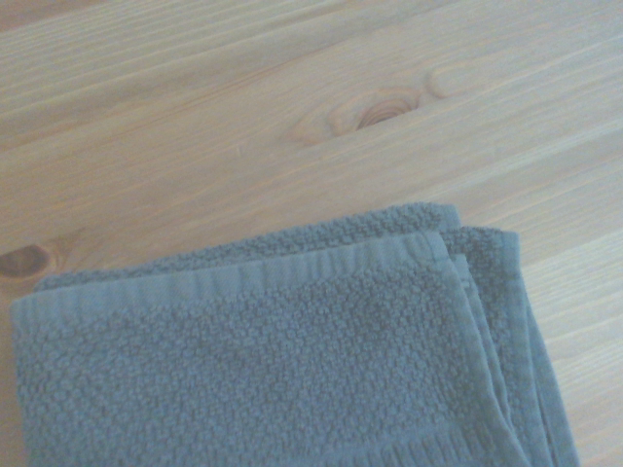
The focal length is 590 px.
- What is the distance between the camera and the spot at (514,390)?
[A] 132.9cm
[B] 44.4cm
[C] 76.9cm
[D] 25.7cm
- D
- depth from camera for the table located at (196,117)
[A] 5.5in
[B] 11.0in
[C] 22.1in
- B
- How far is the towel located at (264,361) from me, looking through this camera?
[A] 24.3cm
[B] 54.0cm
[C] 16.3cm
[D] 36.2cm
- A
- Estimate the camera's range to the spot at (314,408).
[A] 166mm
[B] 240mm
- B
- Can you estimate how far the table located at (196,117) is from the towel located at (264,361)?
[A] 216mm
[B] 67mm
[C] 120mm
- C
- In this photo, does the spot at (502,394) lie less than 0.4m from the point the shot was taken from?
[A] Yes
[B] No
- A
